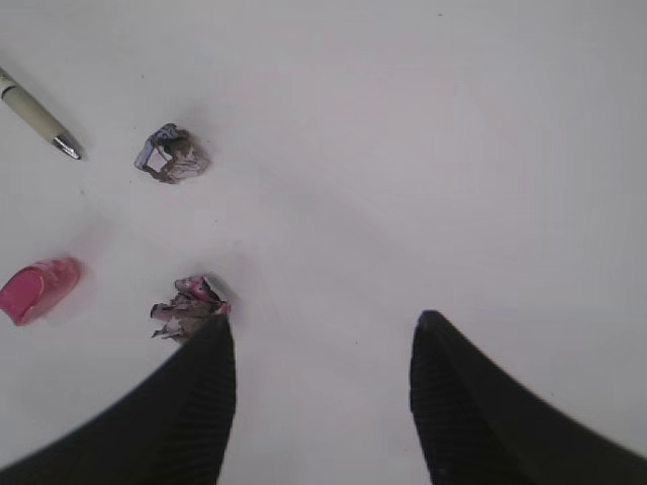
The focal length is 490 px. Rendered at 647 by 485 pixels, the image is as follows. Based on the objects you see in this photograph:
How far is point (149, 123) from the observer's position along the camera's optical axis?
0.980 ft

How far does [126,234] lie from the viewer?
29.8 cm

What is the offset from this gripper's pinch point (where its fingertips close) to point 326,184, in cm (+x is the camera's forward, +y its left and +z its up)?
(18.0, -0.2, 4.9)

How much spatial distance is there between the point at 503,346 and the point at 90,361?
248mm

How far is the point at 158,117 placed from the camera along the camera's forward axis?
0.299 m

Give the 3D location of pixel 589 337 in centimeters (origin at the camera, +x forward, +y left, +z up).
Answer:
(30.6, -16.2, -7.0)

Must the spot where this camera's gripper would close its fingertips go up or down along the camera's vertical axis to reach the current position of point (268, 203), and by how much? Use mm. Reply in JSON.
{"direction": "up", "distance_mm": 37}

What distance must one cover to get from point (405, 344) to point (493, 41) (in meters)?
0.192

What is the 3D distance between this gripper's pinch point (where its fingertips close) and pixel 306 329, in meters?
0.184

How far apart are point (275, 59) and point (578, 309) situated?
24.0 centimetres

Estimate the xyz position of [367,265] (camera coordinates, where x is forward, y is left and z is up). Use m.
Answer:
(0.302, -0.026, -0.025)

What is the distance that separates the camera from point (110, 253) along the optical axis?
29.7 centimetres

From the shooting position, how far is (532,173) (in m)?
0.306

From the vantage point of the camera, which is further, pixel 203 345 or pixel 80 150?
pixel 80 150

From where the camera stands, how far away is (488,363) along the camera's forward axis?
9.3cm

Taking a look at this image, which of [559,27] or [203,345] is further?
[559,27]

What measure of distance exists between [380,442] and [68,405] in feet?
0.613

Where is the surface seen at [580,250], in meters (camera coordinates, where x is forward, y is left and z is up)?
(0.306, -0.156, -0.016)

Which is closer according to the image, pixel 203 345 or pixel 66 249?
pixel 203 345

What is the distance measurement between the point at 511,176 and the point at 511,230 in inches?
1.32

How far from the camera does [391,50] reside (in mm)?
304

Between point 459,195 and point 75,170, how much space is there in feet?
0.758

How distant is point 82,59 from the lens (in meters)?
0.298

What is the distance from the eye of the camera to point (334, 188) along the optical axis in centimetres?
30.2

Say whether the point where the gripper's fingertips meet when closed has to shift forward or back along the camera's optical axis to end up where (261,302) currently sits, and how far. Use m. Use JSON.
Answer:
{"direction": "forward", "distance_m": 0.179}
